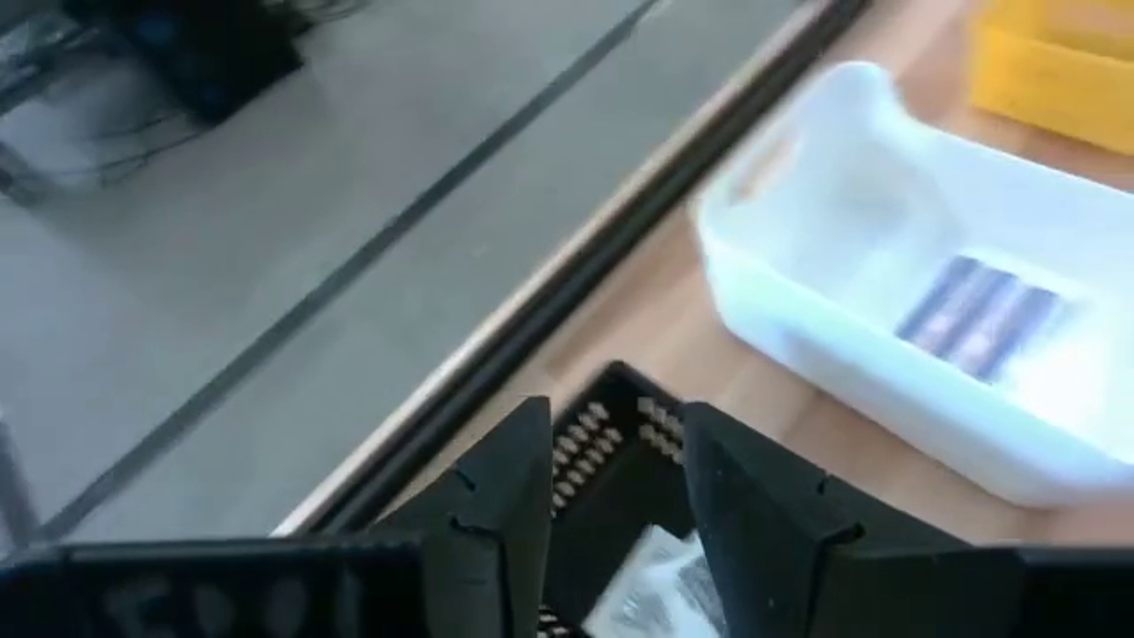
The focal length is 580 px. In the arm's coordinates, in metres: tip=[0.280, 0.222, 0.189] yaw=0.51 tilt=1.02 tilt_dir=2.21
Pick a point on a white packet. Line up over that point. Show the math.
White packet: at (654, 576)
Spot straight below the gripper: (679, 608)
Gap right in the picture ~ -0.010 m
Gap up in the picture ~ 0.013 m
Picture right, in the arm's axes = (cos(yaw), sin(yaw)) = (cos(0.51), sin(0.51)) = (0.873, 0.488)
Picture up, in the arm's axes = (-sin(yaw), cos(yaw)) = (-0.488, 0.873)
Move = gap right * picture right + gap up * picture up = -0.010 * (0.873, 0.488) + 0.013 * (-0.488, 0.873) = (-0.015, 0.006) m
Goal = tip + move = (0.280, 0.222) + (-0.015, 0.006) = (0.265, 0.228) m
Length of the move = sqrt((-0.015)**2 + 0.006**2) = 0.016 m
Already lined up (within 0.02 m)? 0.016 < 0.02, so yes
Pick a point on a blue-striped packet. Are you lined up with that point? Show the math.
Blue-striped packet: at (984, 319)
Spot straight below the gripper: (679, 608)
Gap right in the picture ~ 0.162 m
Gap up in the picture ~ 0.122 m
Picture right, in the arm's axes = (cos(yaw), sin(yaw)) = (cos(0.51), sin(0.51)) = (0.873, 0.488)
Picture up, in the arm's axes = (-sin(yaw), cos(yaw)) = (-0.488, 0.873)
Move = gap right * picture right + gap up * picture up = 0.162 * (0.873, 0.488) + 0.122 * (-0.488, 0.873) = (0.082, 0.186) m
Goal = tip + move = (0.280, 0.222) + (0.082, 0.186) = (0.362, 0.408) m
Length of the move = sqrt(0.082**2 + 0.186**2) = 0.203 m
Lined up (within 0.02 m)? 0.203 >= 0.02, so no
